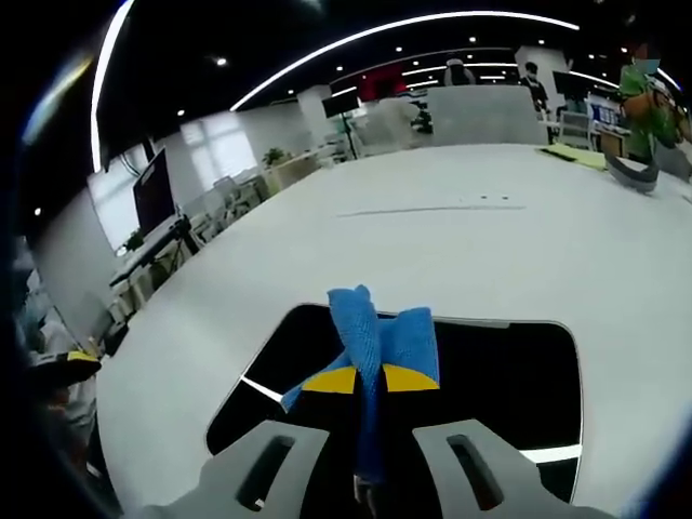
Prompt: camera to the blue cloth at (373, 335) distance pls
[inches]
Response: 4.4 inches

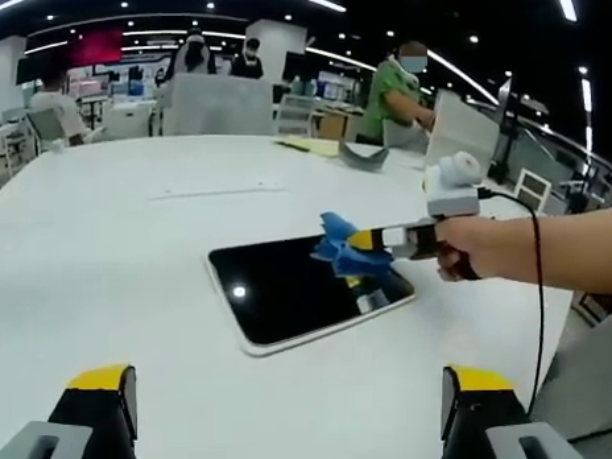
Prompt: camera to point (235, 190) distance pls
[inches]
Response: 21.1 inches

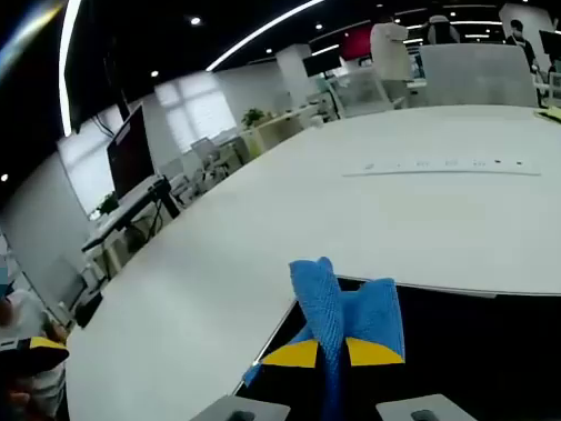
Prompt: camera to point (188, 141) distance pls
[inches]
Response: 162.5 inches

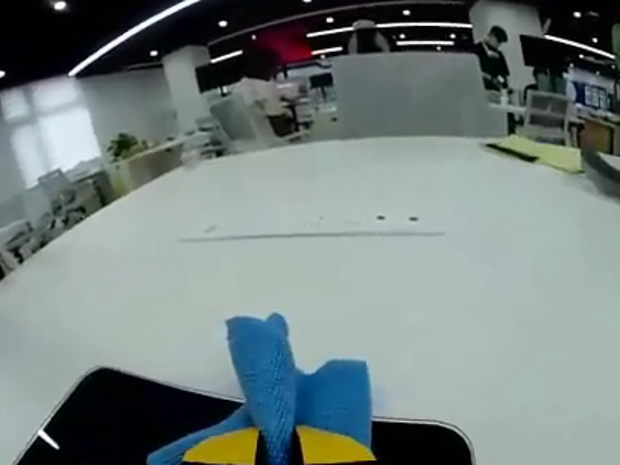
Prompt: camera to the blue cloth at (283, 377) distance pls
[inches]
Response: 4.4 inches

